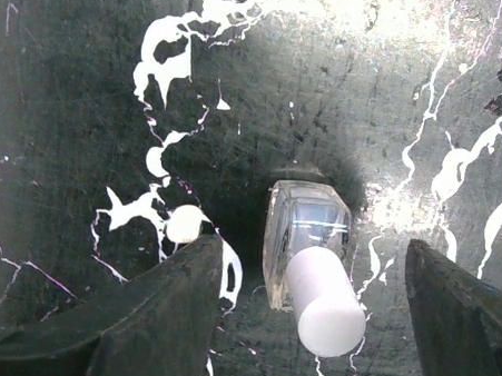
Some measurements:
Question: 1.2 inches: is the white cap seen at column 328, row 313 wider than that?
Answer: No

Question: What's the 3D distance the white cap seen at column 328, row 313 to the polish bottle seen at column 305, row 251? Round it.
Answer: ~1 inch

